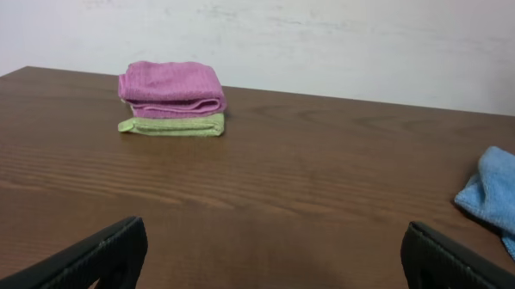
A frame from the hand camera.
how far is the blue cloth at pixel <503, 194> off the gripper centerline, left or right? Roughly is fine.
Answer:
Looks like 29 centimeters right.
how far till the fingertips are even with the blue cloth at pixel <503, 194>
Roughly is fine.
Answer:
20 centimeters from the fingertips.
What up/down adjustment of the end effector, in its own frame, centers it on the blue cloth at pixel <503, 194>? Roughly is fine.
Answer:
The gripper should go 14 centimeters down.
